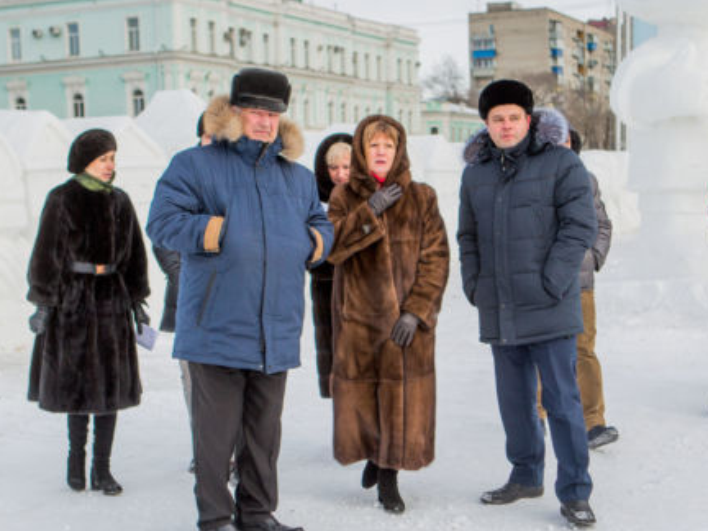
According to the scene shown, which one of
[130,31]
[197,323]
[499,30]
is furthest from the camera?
[499,30]

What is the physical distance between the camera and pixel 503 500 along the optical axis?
4253mm

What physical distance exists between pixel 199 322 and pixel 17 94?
176 feet

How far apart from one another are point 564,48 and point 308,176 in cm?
7144

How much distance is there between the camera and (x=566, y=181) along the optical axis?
4.05m

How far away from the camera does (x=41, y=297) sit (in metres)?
4.65

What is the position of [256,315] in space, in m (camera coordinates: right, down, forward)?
(-0.34, 0.18, 3.82)

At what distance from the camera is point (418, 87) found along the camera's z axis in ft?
221

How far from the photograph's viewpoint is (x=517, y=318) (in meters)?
4.05

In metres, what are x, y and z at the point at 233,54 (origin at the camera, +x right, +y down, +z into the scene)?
(-5.86, -10.28, 52.95)

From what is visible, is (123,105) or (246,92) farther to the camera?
(123,105)

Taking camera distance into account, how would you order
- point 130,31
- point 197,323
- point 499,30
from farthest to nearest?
point 499,30, point 130,31, point 197,323

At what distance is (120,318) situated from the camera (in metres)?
4.77

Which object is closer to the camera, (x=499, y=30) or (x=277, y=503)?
(x=277, y=503)

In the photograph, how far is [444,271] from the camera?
427 centimetres

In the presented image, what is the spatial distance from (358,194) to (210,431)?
111cm

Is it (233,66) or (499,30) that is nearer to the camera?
(233,66)

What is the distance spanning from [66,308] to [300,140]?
4.66 feet

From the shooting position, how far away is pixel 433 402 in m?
4.29

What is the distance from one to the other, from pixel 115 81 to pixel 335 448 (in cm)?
4975

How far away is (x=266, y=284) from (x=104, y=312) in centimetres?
119

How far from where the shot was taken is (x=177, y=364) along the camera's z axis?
300 inches

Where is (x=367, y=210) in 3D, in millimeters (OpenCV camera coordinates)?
(54, -212, 4142)
